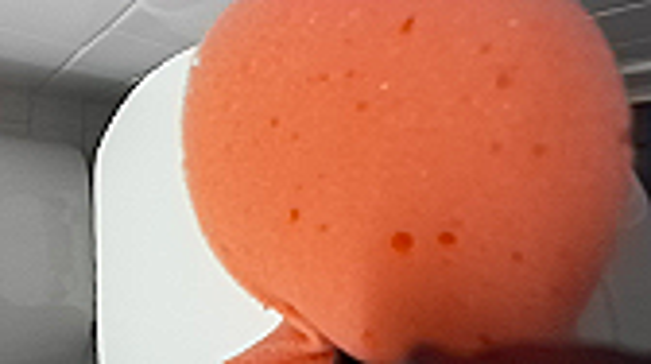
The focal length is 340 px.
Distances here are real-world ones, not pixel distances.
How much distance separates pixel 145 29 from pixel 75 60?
16.7 cm

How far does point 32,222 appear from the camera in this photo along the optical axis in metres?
0.404

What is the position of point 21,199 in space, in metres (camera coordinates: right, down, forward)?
(-0.351, 0.017, 0.400)

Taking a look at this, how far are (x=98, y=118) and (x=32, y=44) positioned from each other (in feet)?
0.891

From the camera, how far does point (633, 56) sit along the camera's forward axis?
0.316 meters

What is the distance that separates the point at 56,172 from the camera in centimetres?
42.0

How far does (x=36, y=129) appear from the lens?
57.4 cm

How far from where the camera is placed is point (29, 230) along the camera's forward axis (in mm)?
401

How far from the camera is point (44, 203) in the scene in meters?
0.414

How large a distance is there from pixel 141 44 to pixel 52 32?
0.084 meters

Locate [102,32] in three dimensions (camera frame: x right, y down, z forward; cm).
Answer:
(-21.5, -15.3, 33.8)

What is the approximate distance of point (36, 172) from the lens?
1.350 feet

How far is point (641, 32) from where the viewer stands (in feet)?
0.885
